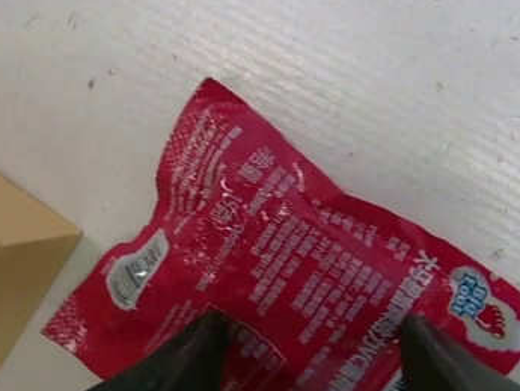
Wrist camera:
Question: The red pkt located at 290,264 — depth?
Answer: Approximately 0.140 m.

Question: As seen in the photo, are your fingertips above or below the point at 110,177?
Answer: Below.

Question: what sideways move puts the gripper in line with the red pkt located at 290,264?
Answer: 0.005 m left.

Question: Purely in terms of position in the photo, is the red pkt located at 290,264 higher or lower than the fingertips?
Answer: Higher.

